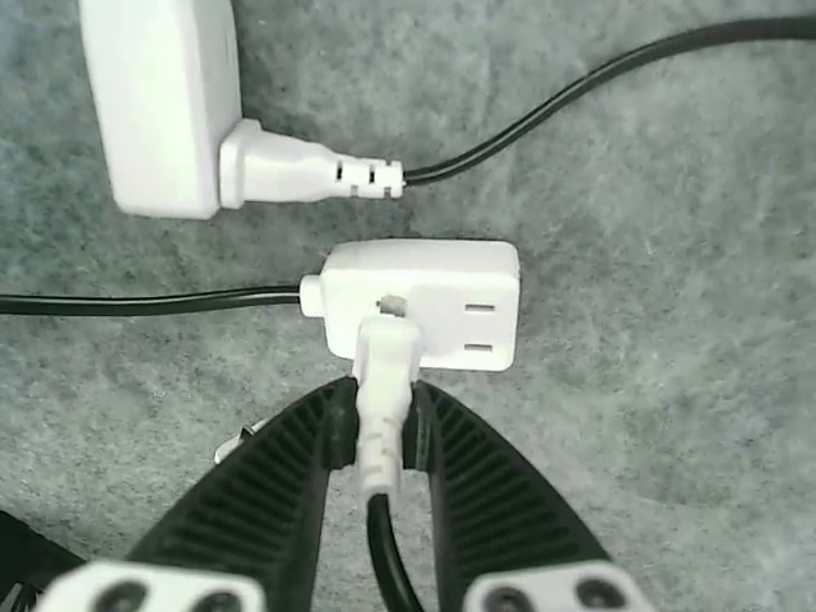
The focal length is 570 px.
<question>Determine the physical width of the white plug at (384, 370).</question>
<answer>1.1 cm</answer>
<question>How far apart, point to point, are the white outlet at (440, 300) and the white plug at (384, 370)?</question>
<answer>2.3 cm</answer>
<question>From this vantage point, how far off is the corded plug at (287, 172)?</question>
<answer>12.3 cm</answer>
